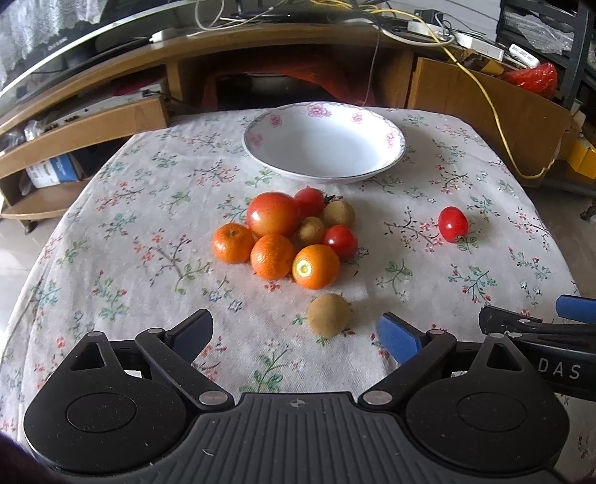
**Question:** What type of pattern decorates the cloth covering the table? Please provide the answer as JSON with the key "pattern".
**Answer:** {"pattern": "floral"}

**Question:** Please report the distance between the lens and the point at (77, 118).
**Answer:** 378mm

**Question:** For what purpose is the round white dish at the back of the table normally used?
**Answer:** It is normally used for holding or serving food.

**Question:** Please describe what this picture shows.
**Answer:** The picture shows a cluster of red, orange and brown produce and an empty white dish on a cloth-covered table, with black gripper parts in the foreground and wooden furniture behind.

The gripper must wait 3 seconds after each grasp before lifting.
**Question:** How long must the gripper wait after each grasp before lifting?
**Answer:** The gripper must wait 3 seconds after each grasp before lifting.

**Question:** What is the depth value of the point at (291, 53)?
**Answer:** 450mm

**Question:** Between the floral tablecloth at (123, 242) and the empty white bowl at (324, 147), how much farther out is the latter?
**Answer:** 90mm

